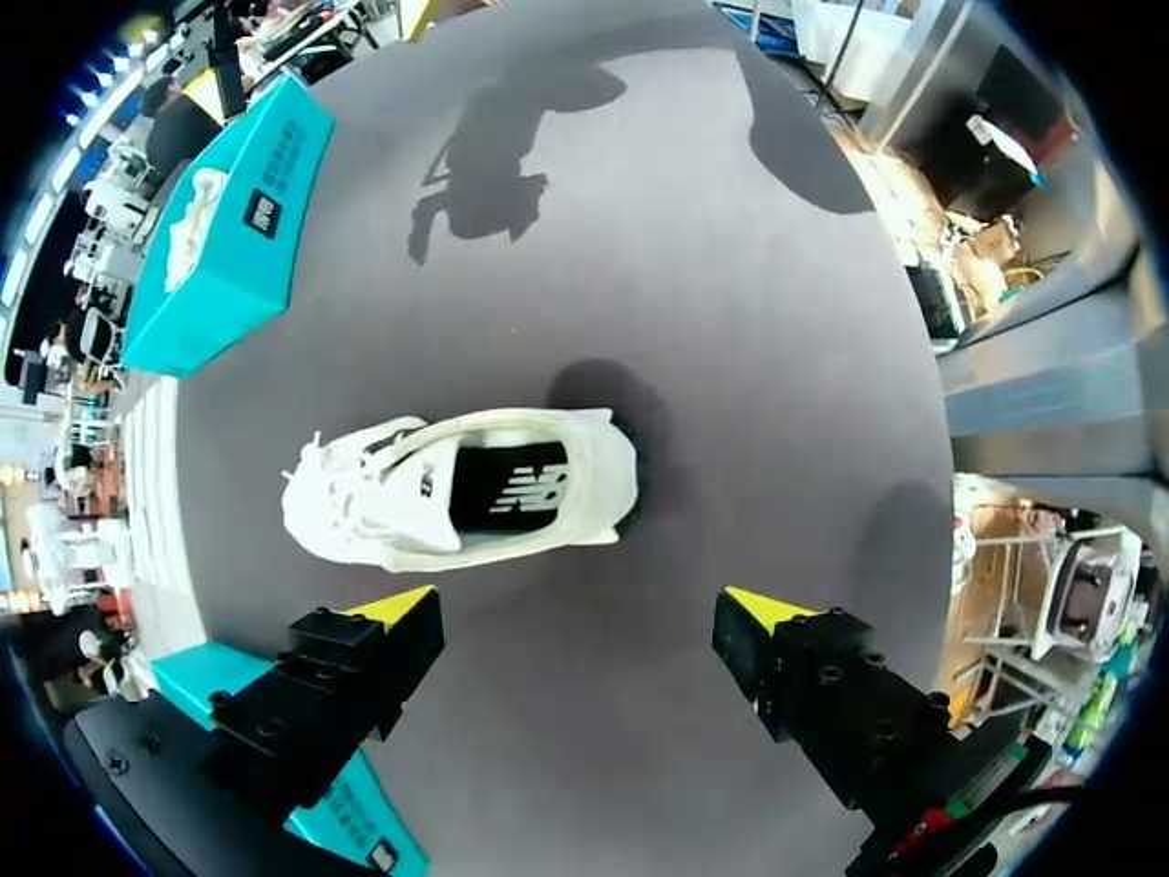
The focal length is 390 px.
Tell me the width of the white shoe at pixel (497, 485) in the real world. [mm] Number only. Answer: 77
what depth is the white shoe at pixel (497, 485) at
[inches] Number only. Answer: 9.5
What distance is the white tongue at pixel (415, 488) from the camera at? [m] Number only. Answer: 0.190
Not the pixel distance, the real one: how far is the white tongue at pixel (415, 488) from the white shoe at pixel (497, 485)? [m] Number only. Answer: 0.062
